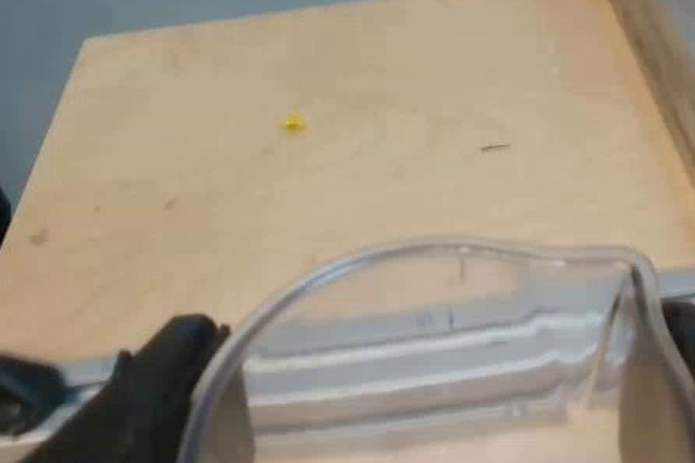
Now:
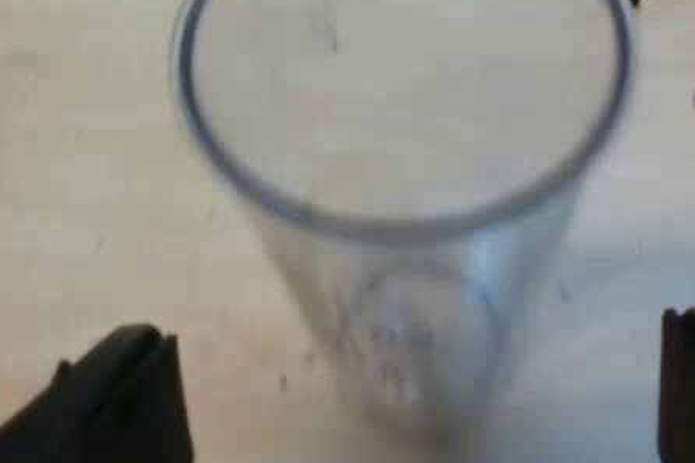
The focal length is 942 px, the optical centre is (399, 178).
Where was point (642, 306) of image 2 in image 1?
out of view
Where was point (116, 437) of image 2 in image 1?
on the gripper
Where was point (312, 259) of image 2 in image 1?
out of view
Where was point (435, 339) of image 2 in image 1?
out of view
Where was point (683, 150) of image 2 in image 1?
out of view
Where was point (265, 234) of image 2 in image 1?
out of view
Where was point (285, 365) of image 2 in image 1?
out of view
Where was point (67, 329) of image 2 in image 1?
out of view
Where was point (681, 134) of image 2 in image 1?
out of view
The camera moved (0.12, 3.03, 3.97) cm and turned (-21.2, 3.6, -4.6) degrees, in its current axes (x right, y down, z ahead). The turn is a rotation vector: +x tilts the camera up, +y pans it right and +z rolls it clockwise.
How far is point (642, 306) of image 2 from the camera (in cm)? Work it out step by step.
Match in image 1: out of view, so can't triangulate
Depth by eye ≈ 21.0 cm
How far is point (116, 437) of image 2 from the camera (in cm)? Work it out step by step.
Match in image 1: it moves with the camera, so can't triangulate
Depth by eye ≈ 9.4 cm
